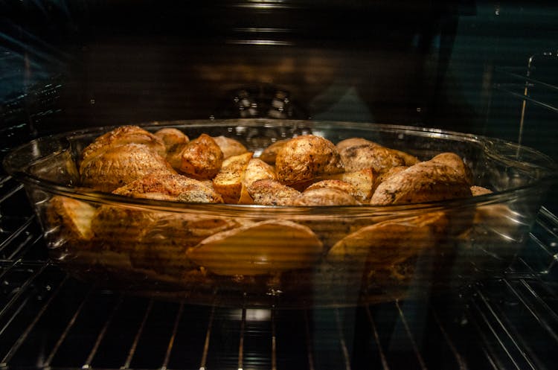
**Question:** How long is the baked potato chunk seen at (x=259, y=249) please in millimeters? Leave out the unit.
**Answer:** 80

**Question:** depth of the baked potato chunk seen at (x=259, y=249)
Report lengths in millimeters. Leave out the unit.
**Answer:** 410

